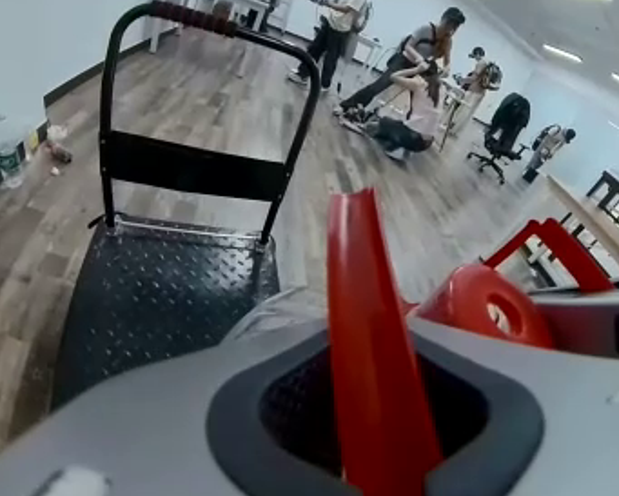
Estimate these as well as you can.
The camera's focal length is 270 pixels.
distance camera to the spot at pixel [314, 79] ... 56.7 cm
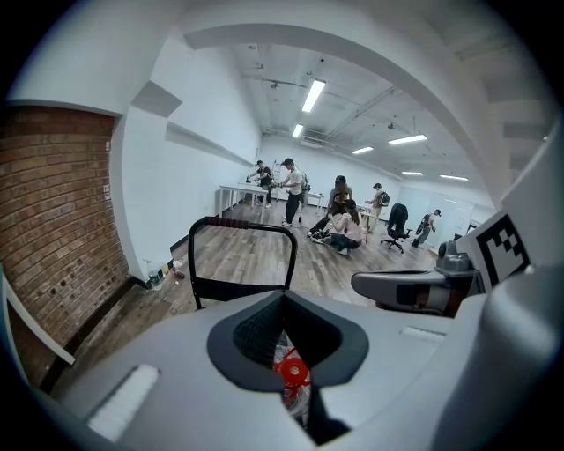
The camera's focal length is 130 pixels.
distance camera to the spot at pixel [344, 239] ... 208.2 cm
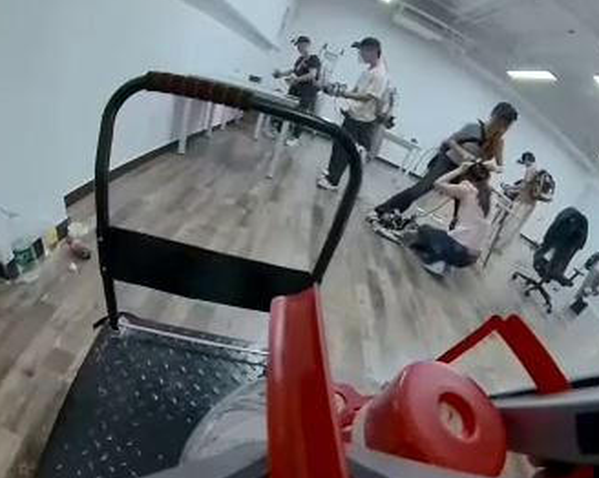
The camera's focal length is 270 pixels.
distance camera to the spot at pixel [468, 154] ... 211.3 cm
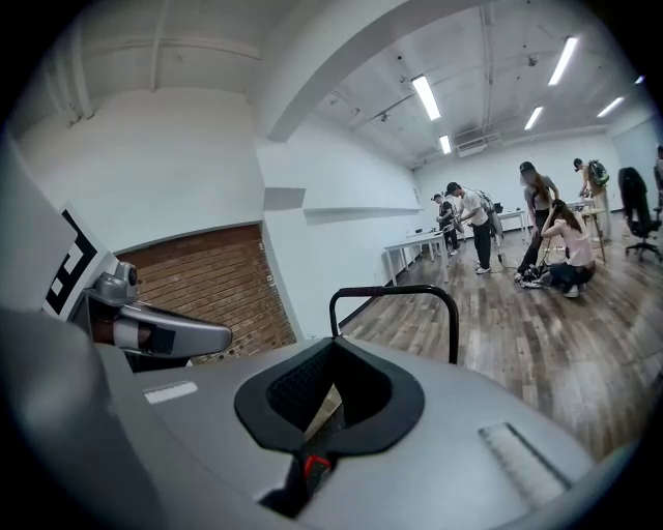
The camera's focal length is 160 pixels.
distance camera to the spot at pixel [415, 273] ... 292.1 cm
